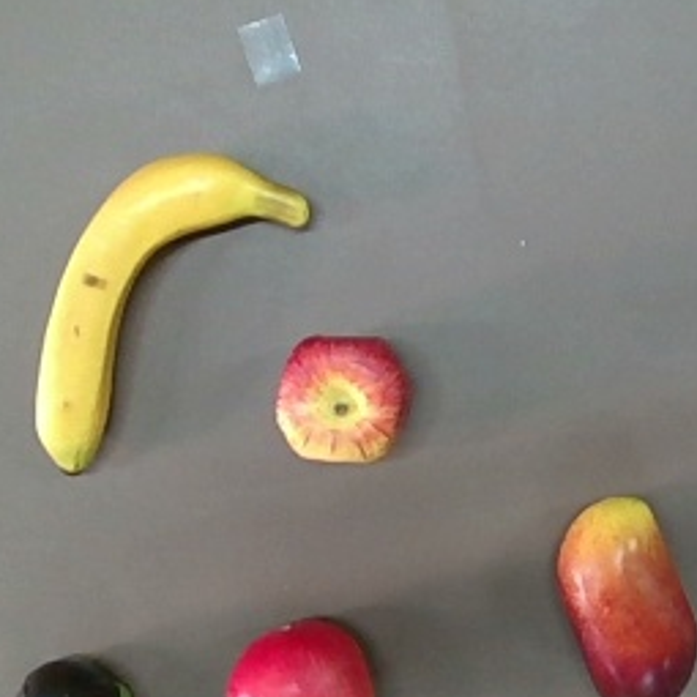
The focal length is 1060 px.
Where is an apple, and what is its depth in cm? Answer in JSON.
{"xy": [340, 400], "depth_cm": 51.3}
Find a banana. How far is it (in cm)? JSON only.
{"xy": [110, 291], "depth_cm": 52.2}
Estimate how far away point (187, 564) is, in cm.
59.2
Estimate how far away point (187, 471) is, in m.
0.58
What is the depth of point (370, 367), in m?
0.51
